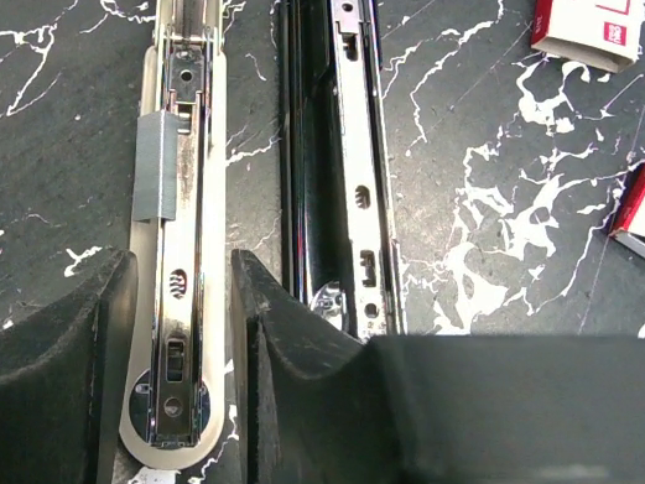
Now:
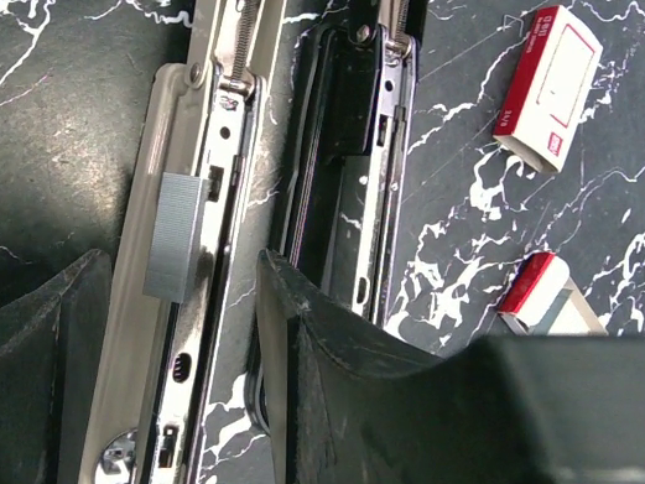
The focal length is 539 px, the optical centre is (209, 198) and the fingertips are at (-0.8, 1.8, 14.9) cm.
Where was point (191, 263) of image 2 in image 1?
[168, 183]
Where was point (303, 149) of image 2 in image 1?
[291, 92]
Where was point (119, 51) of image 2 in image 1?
[111, 50]
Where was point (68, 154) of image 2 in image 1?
[80, 136]
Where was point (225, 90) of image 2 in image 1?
[180, 44]
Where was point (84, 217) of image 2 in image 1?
[100, 183]
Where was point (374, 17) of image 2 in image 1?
out of view
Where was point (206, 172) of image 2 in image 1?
[174, 110]
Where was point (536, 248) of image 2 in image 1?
out of view
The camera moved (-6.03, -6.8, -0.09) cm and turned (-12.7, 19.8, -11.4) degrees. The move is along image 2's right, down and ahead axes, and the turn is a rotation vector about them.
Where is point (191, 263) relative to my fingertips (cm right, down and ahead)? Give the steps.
In image 1: (168, 183)
Lens distortion: small
With the camera's turn undone = (168, 183) rotated by (12.7, -19.8, 11.4) degrees = (-20, 24)
Disparity in y = 24 - 263 = -239 px
Pixels from centre = 24 - 198 = -174 px
Depth = (focal length * move down - pixels from centre * move ahead) / disparity = (539 * (-6.8) - (-174) * (-0.09)) / (-239) = (-3665.2 - 15.66) / (-239) = -3680.86 / (-239) = 15.4 cm
Right of the camera = (x - centre x) * depth / focal length = (191 - 209) * 15.4 / 539 = -0.5 cm
Down from the camera = (y - centre y) * depth / focal length = (263 - 198) * 15.4 / 539 = 1.9 cm
Offset = (right, down, depth) - fingertips = (-0.5, 1.9, 15.4) - (-0.8, 1.8, 14.9) = (0.3, 0.1, 0.5) cm
Between the fingers? yes
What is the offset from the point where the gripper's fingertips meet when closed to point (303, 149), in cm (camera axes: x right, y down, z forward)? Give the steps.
In image 1: (291, 92)
Lens distortion: small
With the camera's turn undone = (291, 92) rotated by (12.7, -19.8, 11.4) degrees = (136, -40)
Disparity in y = -40 - 149 = -189 px
Pixels from centre = -40 - 198 = -238 px
Depth = (focal length * move down - pixels from centre * move ahead) / disparity = (539 * (-6.8) - (-238) * (-0.09)) / (-189) = (-3665.2 - 21.42) / (-189) = -3686.62 / (-189) = 19.5 cm
Right of the camera = (x - centre x) * depth / focal length = (303 - 209) * 19.5 / 539 = 3.4 cm
Down from the camera = (y - centre y) * depth / focal length = (149 - 198) * 19.5 / 539 = -1.8 cm
Offset = (right, down, depth) - fingertips = (3.4, -1.8, 19.5) - (-0.8, 1.8, 14.9) = (4.2, -3.6, 4.6) cm
Between the fingers? no
